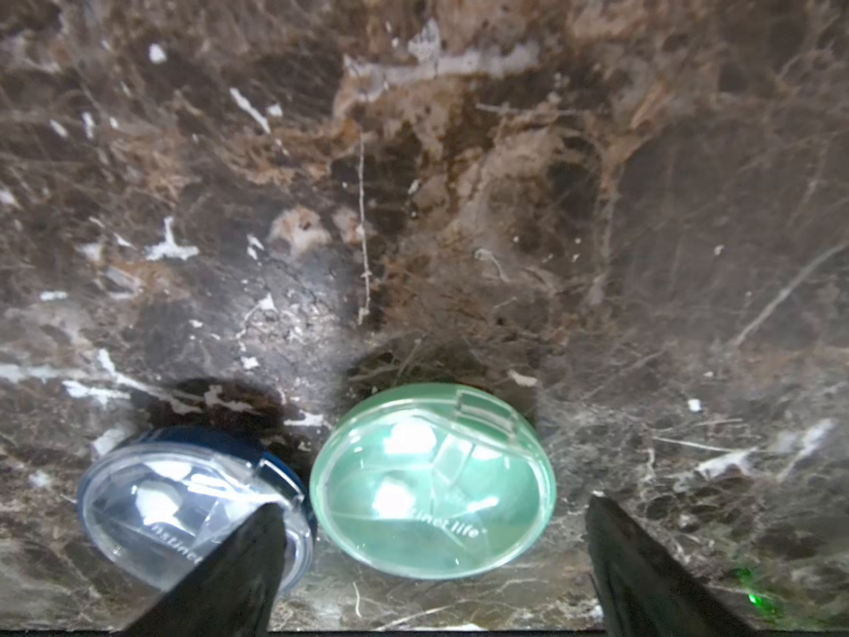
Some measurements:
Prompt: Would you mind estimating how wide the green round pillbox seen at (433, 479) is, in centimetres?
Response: I'd put it at 7.2 centimetres.

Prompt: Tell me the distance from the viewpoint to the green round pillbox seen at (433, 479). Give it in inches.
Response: The green round pillbox seen at (433, 479) sits about 4.2 inches away.

